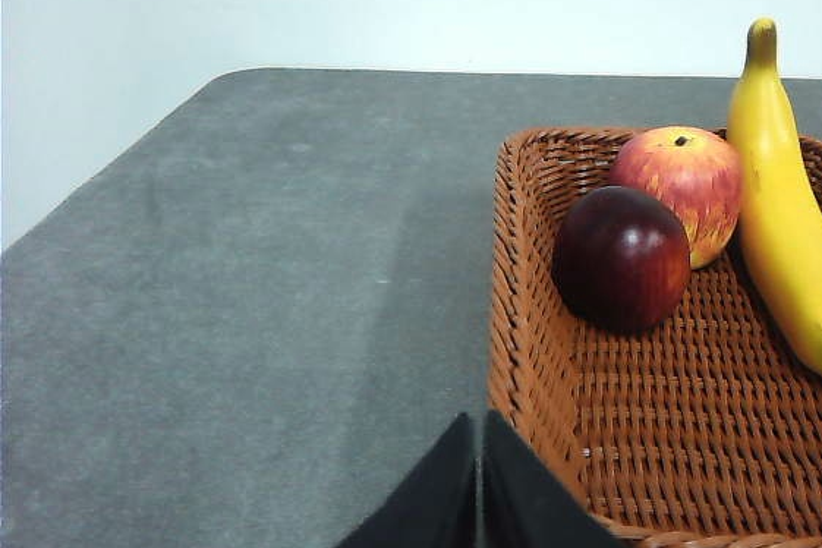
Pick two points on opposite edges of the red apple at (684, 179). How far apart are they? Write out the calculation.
Real span ≈ 6.9 cm
Edge pixels: (639, 133), (733, 228)
Span in the image = √((733 − 639)² + (228 − 133)²) = 134 px
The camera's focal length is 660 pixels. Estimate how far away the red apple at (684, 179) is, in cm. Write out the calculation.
Distance = focal length × real span / span in the image = 660 × 6.9 / 134 = 34.0 cm
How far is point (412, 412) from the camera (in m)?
0.287
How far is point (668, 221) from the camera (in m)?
0.300
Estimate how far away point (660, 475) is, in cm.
25.0
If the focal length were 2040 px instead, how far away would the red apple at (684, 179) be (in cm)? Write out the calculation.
Distance = focal length × real span / span in the image = 2040 × 6.9 / 134 = 105.0 cm
